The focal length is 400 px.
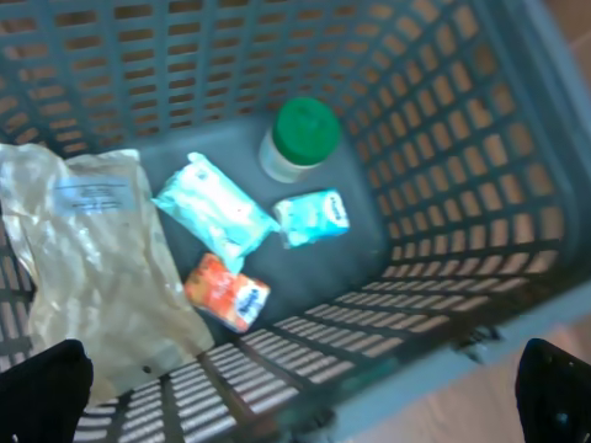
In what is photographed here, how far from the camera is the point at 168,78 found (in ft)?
1.127

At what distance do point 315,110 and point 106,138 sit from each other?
211 millimetres

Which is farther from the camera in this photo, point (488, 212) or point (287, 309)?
point (287, 309)

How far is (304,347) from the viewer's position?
297 mm

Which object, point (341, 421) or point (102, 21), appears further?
point (102, 21)

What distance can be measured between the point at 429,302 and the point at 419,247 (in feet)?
0.451

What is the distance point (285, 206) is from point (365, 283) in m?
0.130

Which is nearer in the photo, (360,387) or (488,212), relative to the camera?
(360,387)

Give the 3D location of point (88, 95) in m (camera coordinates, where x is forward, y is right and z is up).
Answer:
(0.324, -0.171, 0.104)

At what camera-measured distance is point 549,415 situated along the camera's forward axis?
82 mm

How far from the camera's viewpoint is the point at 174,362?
0.357m

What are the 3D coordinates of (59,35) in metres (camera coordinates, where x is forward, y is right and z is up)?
(0.257, -0.155, 0.123)

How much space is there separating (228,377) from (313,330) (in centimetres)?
8.7

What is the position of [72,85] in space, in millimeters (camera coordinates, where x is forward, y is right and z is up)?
(306, -175, 106)

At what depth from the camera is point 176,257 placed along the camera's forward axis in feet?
1.355

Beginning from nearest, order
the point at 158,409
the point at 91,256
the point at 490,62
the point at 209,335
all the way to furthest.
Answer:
the point at 158,409 → the point at 490,62 → the point at 91,256 → the point at 209,335

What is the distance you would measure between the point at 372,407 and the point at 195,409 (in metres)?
0.111

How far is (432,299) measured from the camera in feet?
1.023

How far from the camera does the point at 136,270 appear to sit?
1.210ft

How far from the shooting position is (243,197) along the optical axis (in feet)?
1.389

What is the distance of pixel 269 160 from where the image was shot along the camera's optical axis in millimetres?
437

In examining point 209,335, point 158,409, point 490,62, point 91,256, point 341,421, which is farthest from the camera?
point 209,335

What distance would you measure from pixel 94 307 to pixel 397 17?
0.367 m
